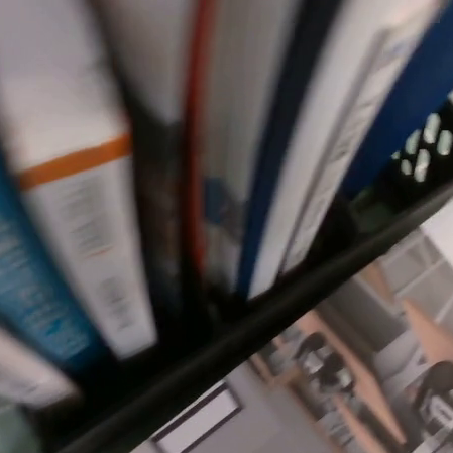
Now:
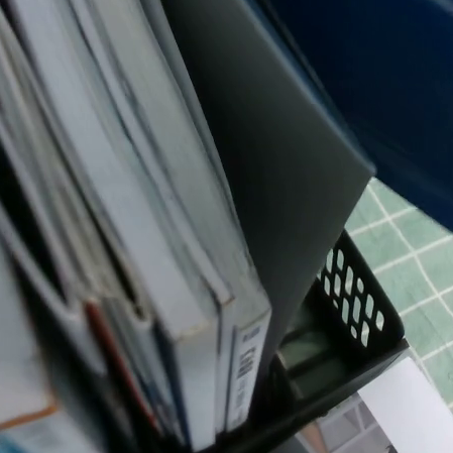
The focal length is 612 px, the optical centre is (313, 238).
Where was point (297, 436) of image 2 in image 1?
[355, 278]
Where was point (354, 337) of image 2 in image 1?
[407, 171]
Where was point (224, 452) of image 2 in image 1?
[282, 294]
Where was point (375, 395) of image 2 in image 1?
[442, 228]
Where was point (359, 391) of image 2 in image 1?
[423, 225]
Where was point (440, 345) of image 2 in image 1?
out of view
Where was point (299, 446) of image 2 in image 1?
[358, 289]
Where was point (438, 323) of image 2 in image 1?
out of view
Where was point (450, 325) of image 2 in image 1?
out of view
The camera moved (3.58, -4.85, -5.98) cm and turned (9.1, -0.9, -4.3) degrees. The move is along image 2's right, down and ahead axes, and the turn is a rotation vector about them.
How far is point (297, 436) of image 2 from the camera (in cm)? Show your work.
In image 1: (355, 278)
Lens distortion: small
Without the rotation = (355, 278) rotated by (-9.1, 0.9, 4.3) degrees = (359, 381)
Parallax in x = 359 − 297 = 62 px
Pixels from centre = 359 − 313 = 46 px
Depth = (focal length × move right − pixels from centre × move ahead) / parallax = (612 × 3.58 − 46 × (-5.98)) / 62 = (2190.96 − (-275.08)) / 62 = 2466.04 / 62 = 39.8 cm
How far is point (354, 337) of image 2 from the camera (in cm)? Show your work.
In image 1: (407, 171)
Lens distortion: small
Without the rotation = (407, 171) rotated by (-9.1, 0.9, 4.3) degrees = (418, 276)
Parallax in x = 418 − 354 = 64 px
Pixels from centre = 418 − 313 = 105 px
Depth = (focal length × move right − pixels from centre × move ahead) / parallax = (612 × 3.58 − 105 × (-5.98)) / 64 = (2190.96 − (-627.9)) / 64 = 2818.86 / 64 = 44.0 cm
